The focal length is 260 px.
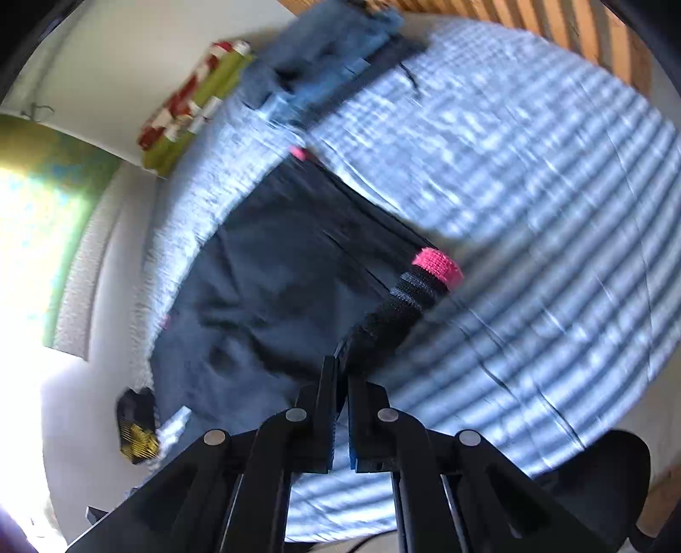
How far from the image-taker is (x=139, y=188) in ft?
4.491

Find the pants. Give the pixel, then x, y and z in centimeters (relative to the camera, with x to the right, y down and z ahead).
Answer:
(277, 277), at (-7.2, -1.7, 29.4)

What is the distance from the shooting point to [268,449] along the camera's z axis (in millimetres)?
60

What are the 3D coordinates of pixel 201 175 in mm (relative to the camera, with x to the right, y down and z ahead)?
(-406, -342, 639)

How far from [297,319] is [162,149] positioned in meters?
1.479

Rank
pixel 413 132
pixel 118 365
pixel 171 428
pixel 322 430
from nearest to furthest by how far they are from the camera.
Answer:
pixel 322 430
pixel 413 132
pixel 171 428
pixel 118 365

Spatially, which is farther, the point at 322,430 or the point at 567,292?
the point at 567,292

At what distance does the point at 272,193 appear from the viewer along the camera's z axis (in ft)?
1.119

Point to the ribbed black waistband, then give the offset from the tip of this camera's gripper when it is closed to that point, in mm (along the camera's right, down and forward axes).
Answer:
[400,306], offset (29, -29, 1)

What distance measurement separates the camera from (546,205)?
0.143 meters

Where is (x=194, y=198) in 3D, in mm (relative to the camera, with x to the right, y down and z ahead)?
(-398, -254, 608)

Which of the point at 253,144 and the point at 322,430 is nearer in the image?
the point at 322,430

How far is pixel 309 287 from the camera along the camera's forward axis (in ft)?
0.845

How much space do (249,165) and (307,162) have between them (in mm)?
186

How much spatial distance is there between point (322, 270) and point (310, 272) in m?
0.016

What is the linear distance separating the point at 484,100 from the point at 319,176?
0.208 m

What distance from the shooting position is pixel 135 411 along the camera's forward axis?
47.8 centimetres

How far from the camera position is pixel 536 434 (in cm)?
11.7

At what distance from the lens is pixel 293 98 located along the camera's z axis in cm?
28.1
